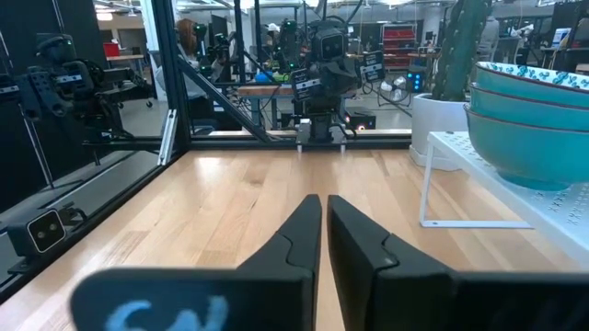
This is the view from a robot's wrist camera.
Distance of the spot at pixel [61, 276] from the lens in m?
0.375 m.
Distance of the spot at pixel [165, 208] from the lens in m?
0.548 m.
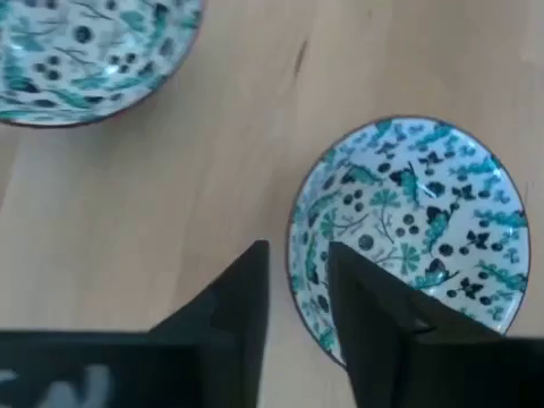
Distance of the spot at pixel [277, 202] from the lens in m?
0.188 m.
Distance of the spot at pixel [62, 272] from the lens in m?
0.164 m.
